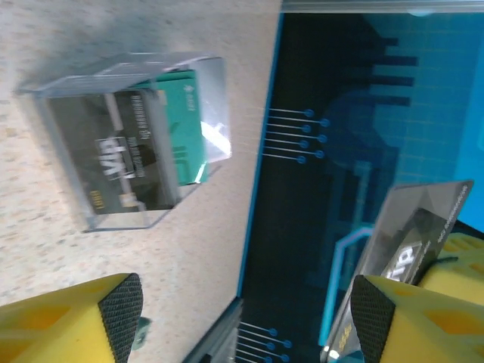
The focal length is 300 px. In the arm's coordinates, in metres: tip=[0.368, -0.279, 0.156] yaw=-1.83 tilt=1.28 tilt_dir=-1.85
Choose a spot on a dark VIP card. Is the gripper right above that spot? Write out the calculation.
Dark VIP card: pixel (104, 128)
Going straight down, the gripper lands: left of the image
Error right in the image ≈ 0.070 m
Error up in the image ≈ 0.022 m
Image right, in the arm's axes = (cos(yaw), sin(yaw)) = (cos(-1.83), sin(-1.83)) = (-0.256, -0.967)
Image up, in the arm's axes = (-sin(yaw), cos(yaw)) = (0.967, -0.256)
Move = error right × image right + error up × image up = 0.070 × (-0.256, -0.967) + 0.022 × (0.967, -0.256) = (0.003, -0.073) m
Target = tip + move = (0.368, -0.279) + (0.003, -0.073) = (0.371, -0.352) m
Length of the move = √(0.003² + (-0.073)²) = 0.073 m
Lined up (within 0.02 m)? 0.073 ≥ 0.02, so no
